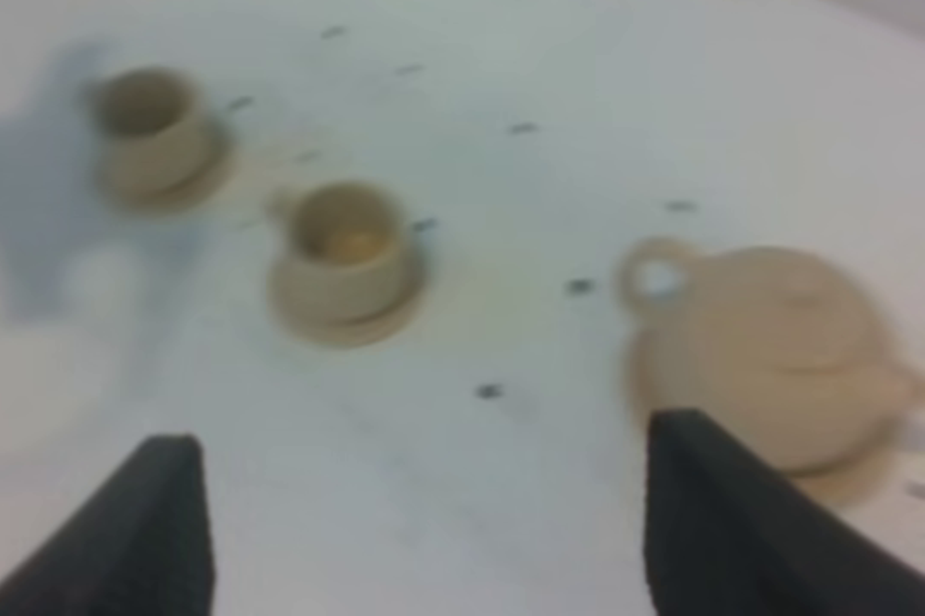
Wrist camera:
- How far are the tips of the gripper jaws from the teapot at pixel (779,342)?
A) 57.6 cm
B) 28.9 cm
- B) 28.9 cm
